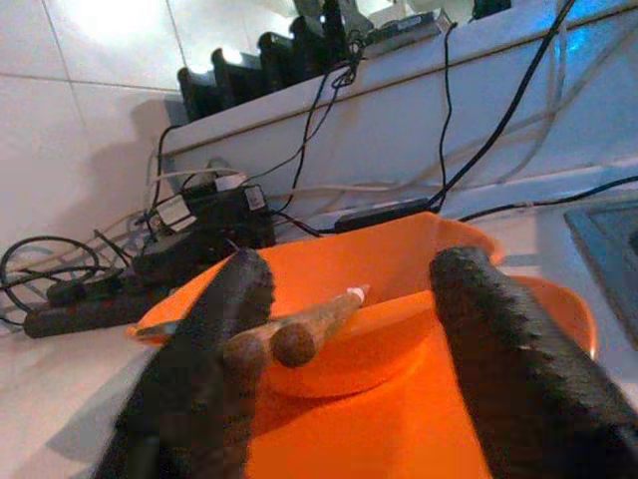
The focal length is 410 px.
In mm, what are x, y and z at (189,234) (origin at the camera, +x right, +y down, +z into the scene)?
(-148, -6, 448)

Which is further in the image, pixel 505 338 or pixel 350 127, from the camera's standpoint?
pixel 350 127

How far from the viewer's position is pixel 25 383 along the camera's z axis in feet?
1.104

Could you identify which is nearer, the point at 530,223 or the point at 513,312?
the point at 513,312

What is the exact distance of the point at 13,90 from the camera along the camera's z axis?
548 mm

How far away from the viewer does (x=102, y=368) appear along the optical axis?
0.327 meters

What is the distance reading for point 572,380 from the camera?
58mm

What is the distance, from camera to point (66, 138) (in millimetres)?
602

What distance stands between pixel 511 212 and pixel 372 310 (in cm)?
39.7

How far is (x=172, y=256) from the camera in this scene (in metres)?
0.408

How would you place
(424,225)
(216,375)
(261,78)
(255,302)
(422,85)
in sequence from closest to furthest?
(216,375)
(255,302)
(424,225)
(422,85)
(261,78)

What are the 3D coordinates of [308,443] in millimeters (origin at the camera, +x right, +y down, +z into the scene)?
(-6, 89, 173)

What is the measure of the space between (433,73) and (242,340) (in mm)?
508

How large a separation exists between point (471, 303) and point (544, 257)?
29.4 cm

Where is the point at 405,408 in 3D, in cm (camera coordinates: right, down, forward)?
(3.7, 7.6, 17.8)

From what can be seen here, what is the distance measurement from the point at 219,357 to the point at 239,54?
0.736m

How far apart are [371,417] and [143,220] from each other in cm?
51.8

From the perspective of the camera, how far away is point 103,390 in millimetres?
286

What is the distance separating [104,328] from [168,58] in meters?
0.586

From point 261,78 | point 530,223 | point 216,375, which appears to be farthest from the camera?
point 261,78

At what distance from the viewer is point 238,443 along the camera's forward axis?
66 millimetres

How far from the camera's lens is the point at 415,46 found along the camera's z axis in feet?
1.603

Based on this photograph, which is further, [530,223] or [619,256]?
[530,223]
